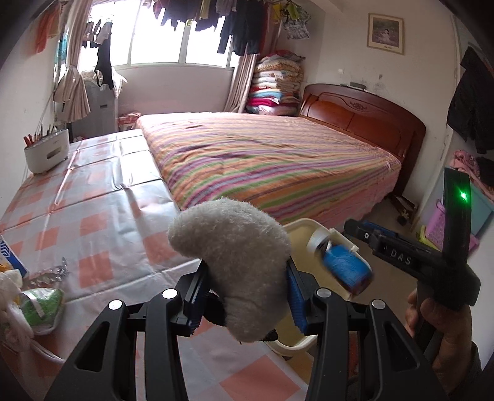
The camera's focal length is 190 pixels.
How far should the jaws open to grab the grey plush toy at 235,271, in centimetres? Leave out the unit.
5.4
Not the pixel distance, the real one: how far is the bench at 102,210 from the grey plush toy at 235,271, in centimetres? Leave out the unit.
33.4
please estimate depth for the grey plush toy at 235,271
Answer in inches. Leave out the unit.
3.9
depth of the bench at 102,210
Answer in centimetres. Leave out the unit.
28.9
